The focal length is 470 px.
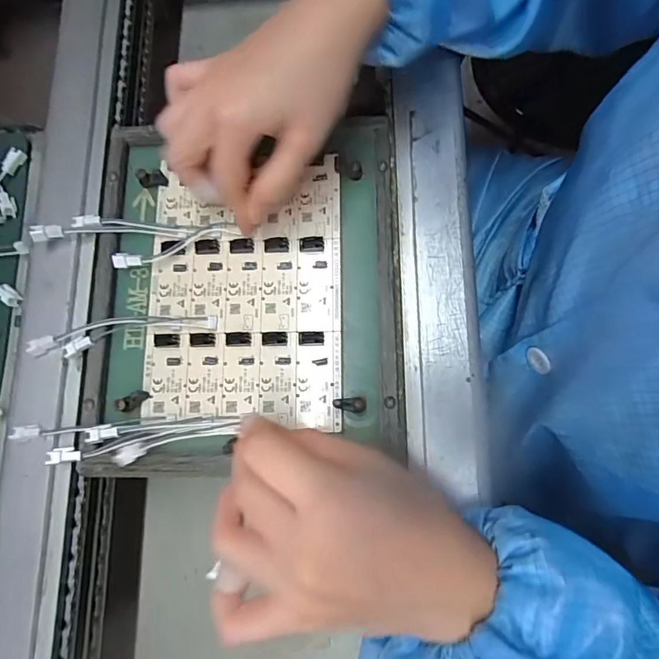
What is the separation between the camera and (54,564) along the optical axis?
286mm

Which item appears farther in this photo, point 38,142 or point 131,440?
point 38,142

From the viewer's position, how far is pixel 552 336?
0.30m

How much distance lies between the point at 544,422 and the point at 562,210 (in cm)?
14.1

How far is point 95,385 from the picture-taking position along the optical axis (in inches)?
11.86

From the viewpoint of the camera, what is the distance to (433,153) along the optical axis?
1.053 ft

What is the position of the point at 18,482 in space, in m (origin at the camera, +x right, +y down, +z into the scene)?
(-0.191, 0.094, 0.287)

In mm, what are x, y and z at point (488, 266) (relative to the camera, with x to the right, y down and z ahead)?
(171, -67, 501)

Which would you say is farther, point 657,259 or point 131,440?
point 131,440

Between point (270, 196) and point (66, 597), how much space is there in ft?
0.90

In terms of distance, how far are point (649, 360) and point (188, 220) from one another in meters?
0.29

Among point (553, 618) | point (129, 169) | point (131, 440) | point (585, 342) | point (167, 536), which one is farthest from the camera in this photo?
point (167, 536)

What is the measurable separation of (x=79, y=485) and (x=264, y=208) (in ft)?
0.70

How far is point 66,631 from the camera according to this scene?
0.929ft

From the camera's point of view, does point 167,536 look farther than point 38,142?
Yes

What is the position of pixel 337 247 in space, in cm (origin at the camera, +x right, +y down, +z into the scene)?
(0.6, -5.7, 32.2)

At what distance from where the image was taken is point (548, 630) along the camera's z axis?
0.19 meters

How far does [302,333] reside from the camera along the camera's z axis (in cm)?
30.4

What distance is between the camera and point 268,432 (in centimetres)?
21.0

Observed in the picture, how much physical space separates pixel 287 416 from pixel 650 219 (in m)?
0.23

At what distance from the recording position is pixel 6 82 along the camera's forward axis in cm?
48.9

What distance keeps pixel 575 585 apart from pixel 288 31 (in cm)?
29.7

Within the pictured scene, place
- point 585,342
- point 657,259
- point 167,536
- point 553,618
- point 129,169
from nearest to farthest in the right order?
point 553,618 < point 657,259 < point 585,342 < point 129,169 < point 167,536
